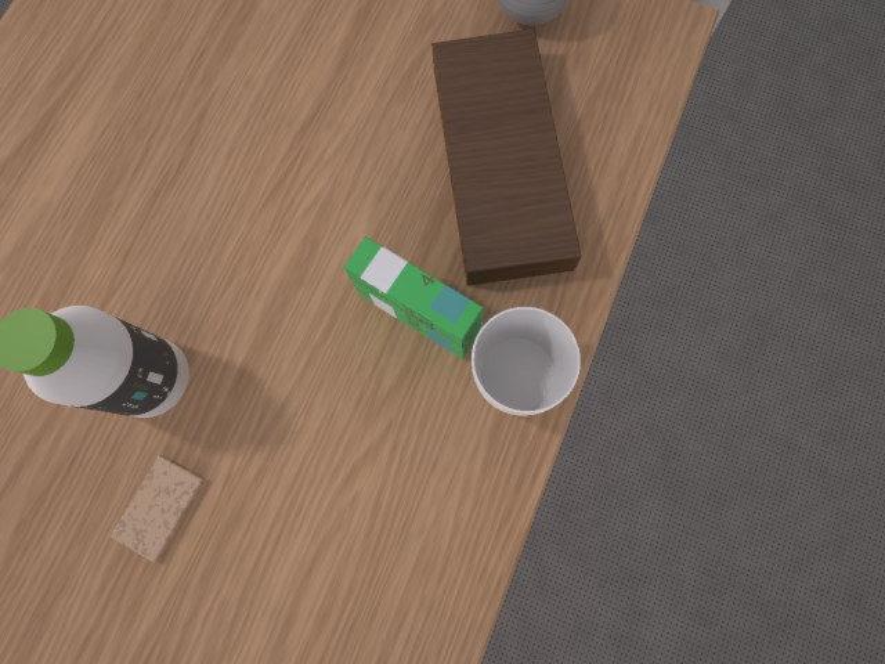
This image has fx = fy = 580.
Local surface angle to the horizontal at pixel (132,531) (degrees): 0
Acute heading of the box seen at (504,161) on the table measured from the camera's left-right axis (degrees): 82
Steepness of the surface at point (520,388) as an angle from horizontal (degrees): 0
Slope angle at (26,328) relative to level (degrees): 0
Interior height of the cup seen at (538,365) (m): 0.049
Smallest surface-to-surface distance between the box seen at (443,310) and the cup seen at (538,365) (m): 0.005
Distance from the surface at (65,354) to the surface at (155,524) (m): 0.125
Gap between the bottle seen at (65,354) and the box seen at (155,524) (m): 0.025
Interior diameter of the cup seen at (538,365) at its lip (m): 0.056
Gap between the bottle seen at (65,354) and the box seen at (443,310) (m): 0.118
